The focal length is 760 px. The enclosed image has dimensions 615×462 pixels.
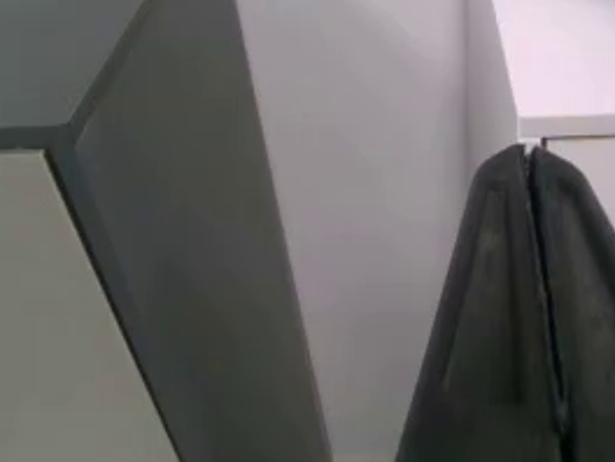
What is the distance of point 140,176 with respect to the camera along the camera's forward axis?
367 mm

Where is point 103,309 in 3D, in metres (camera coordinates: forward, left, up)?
(0.359, 0.086, -0.034)

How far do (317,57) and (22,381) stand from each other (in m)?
0.281

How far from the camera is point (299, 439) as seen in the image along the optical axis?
72.8 centimetres

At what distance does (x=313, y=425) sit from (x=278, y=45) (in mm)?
416

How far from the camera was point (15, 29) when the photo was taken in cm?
36.5

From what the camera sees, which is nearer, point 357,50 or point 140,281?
point 140,281

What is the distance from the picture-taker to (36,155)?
11.98 inches

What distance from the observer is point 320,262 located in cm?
69.3

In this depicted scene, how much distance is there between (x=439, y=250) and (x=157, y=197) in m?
0.347

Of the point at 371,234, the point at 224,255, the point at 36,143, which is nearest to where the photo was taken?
the point at 36,143

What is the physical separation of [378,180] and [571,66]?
1.071ft

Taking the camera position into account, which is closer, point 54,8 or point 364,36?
point 54,8

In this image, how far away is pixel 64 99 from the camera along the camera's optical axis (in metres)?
0.322

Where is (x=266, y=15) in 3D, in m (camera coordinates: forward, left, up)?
(0.526, 0.026, 0.146)

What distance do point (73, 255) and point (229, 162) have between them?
0.184 m

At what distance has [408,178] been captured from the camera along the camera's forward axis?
2.013 feet

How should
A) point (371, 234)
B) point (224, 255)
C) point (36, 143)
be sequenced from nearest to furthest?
point (36, 143) → point (224, 255) → point (371, 234)

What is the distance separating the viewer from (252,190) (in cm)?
56.9

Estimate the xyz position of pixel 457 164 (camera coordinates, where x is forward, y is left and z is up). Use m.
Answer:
(0.599, -0.120, 0.053)

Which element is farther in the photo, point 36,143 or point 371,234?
point 371,234

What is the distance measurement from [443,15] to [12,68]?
281mm

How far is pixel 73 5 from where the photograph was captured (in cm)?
37.7
